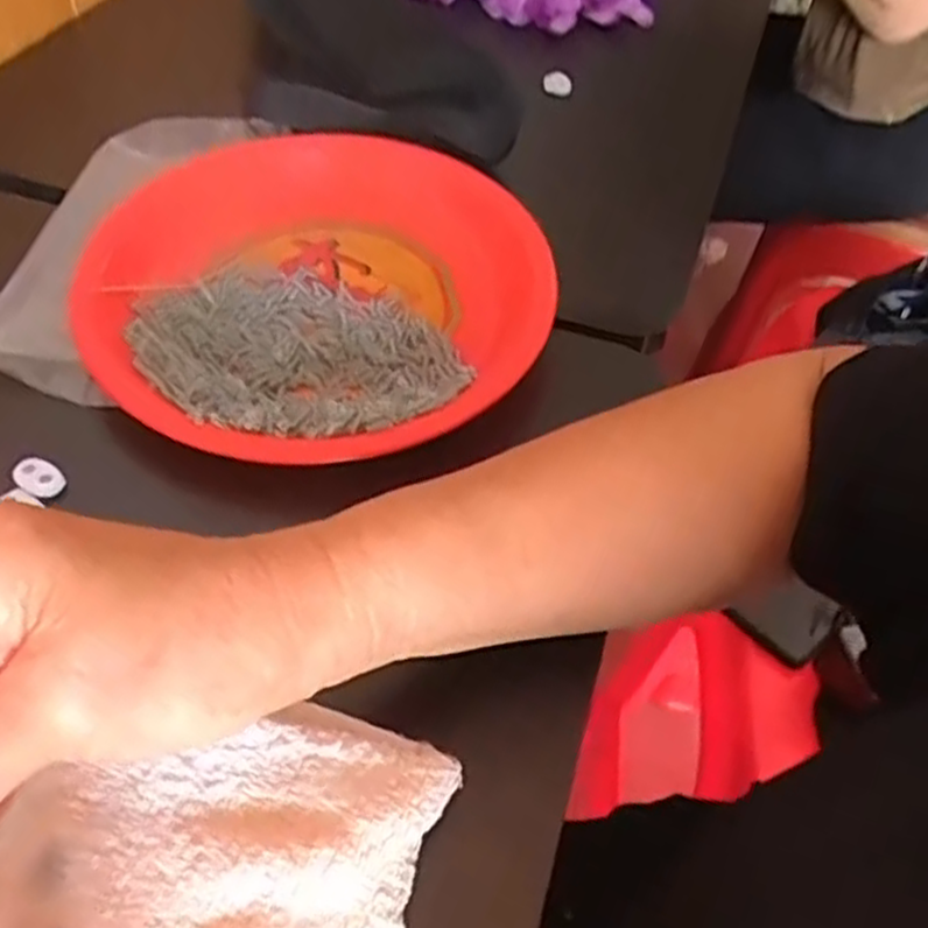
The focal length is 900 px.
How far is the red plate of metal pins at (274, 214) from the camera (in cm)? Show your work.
Edges: (67, 300), (556, 300)
True size ≈ 24.7 cm
Size in the image = 556 − 67 = 489 px
Distance = focal length × true size ÷ size in the image = 900 × 24.7 ÷ 489 = 45.5 cm
